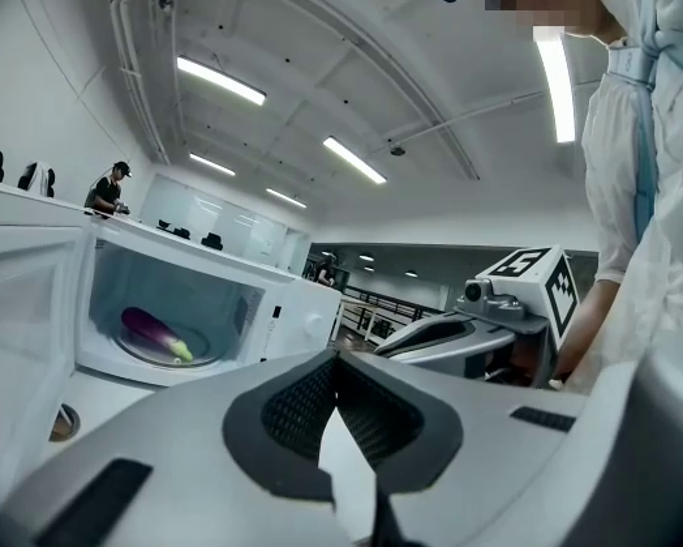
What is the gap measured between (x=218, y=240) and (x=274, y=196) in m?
2.30

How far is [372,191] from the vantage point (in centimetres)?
466.9

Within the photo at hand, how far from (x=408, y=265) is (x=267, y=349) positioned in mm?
4882

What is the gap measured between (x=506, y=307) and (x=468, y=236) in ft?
11.73

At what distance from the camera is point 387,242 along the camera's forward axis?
4293mm

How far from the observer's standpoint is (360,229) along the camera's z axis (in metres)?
4.94

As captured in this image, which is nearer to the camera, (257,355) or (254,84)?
(257,355)

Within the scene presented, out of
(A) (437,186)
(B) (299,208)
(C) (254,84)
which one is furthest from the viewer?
(B) (299,208)

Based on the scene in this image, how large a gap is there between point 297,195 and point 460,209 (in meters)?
4.42

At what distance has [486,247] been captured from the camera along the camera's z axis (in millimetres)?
2811

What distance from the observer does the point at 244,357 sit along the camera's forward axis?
333mm

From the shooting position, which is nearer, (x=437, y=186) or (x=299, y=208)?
(x=437, y=186)

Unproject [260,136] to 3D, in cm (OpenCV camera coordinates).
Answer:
(-178.6, -299.3, 355.6)

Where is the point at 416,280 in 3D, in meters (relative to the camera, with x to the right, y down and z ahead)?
(1.865, 0.174, 4.754)

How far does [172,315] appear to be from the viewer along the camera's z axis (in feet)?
1.39

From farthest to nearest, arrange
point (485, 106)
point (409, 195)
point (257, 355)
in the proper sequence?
point (409, 195), point (485, 106), point (257, 355)

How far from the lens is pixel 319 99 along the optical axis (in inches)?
94.26

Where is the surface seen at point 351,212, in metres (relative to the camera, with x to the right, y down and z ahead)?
(0.272, -1.682, 5.233)

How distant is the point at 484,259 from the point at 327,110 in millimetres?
4054

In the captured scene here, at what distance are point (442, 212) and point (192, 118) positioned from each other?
5.77m

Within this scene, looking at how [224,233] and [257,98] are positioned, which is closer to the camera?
[257,98]

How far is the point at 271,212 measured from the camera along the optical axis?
17.383 ft

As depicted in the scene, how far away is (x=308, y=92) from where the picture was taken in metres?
2.27
